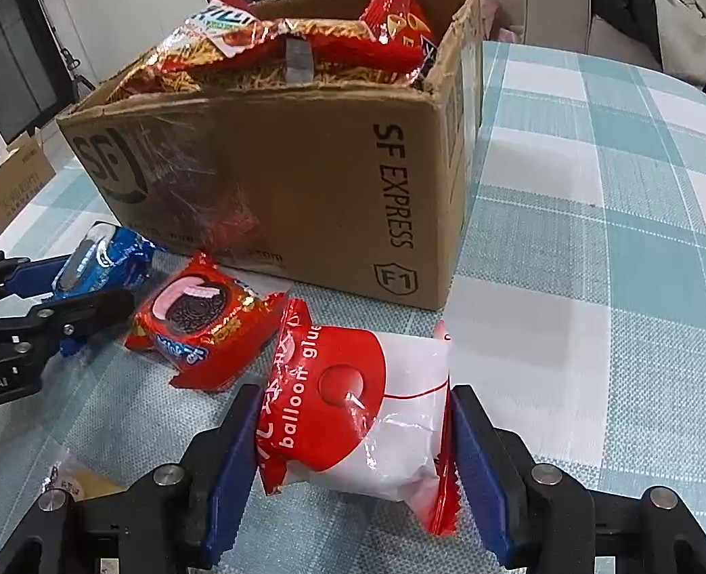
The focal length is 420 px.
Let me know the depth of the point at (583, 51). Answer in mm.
966
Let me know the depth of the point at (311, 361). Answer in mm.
113
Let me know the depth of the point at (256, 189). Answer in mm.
166
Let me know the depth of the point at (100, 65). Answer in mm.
2073
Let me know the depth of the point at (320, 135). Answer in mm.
132
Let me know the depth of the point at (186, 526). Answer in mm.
63
